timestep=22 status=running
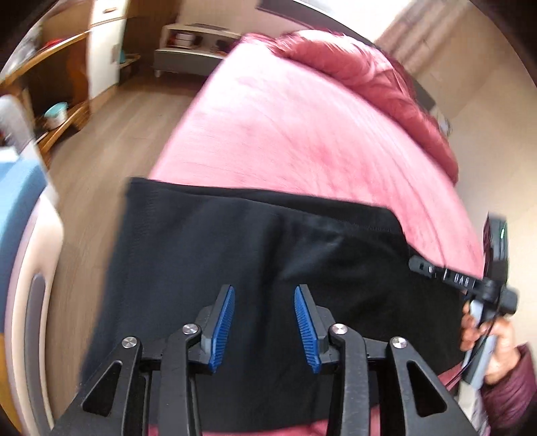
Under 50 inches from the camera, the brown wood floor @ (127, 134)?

Yes.

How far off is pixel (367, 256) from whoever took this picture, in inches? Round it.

9

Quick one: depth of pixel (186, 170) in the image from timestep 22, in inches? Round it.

8

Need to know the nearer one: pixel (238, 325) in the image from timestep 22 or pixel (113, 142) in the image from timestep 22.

pixel (238, 325) in the image from timestep 22

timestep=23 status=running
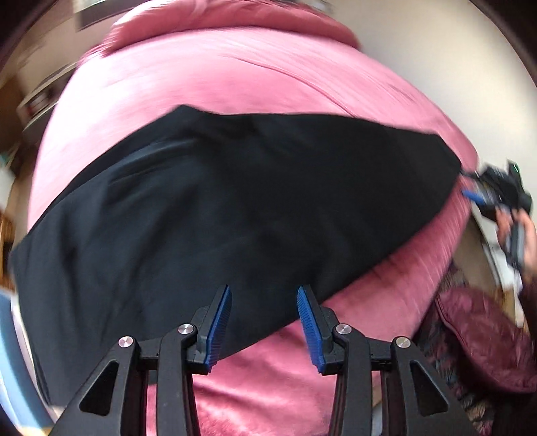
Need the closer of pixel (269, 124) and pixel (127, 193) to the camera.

pixel (127, 193)

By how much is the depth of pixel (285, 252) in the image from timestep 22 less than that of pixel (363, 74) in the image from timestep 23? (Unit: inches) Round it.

11

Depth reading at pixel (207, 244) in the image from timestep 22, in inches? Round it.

7

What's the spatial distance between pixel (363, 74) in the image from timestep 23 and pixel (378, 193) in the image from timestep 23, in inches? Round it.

23

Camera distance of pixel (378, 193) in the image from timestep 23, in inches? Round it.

9

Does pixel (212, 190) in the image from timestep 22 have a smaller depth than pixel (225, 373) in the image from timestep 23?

No.

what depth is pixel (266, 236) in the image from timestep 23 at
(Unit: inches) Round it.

7

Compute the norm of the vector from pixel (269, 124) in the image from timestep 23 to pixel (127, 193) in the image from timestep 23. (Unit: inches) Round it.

7

